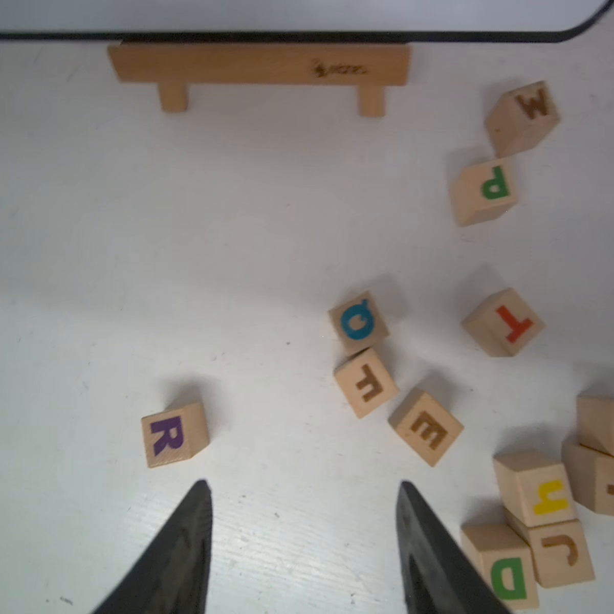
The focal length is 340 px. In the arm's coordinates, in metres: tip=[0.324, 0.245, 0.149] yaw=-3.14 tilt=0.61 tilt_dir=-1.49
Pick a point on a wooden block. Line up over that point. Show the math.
Wooden block: at (523, 118)
Where the gripper would land: (319, 417)
Gap right in the picture ≈ 0.134 m
Gap up in the picture ≈ 0.184 m
Picture right, in the arm's axes = (cos(yaw), sin(yaw)) = (cos(-3.14), sin(-3.14)) = (-1.000, -0.002)
Picture up, in the arm's axes = (-sin(yaw), cos(yaw)) = (0.002, -1.000)
Move = gap right × picture right + gap up × picture up = 0.134 × (-1.000, -0.002) + 0.184 × (0.002, -1.000) = (-0.134, -0.184) m
Goal = tip + move = (0.324, 0.245) + (-0.134, -0.184) = (0.190, 0.061) m
Length of the move = √((-0.134)² + (-0.184)²) = 0.228 m
Already lined up (within 0.02 m)? 0.228 ≥ 0.02, so no
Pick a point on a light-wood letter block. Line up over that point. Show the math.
Light-wood letter block: at (499, 553)
Where the gripper would land: (319, 417)
Gap right in the picture ≈ 0.101 m
Gap up in the picture ≈ -0.062 m
Picture right, in the arm's axes = (cos(yaw), sin(yaw)) = (cos(-3.14), sin(-3.14)) = (-1.000, -0.002)
Picture up, in the arm's axes = (-sin(yaw), cos(yaw)) = (0.002, -1.000)
Move = gap right × picture right + gap up × picture up = 0.101 × (-1.000, -0.002) + (-0.062) × (0.002, -1.000) = (-0.101, 0.062) m
Goal = tip + move = (0.324, 0.245) + (-0.101, 0.062) = (0.223, 0.307) m
Length of the move = √((-0.101)² + 0.062²) = 0.119 m
Already lined up (within 0.02 m)? 0.119 ≥ 0.02, so no
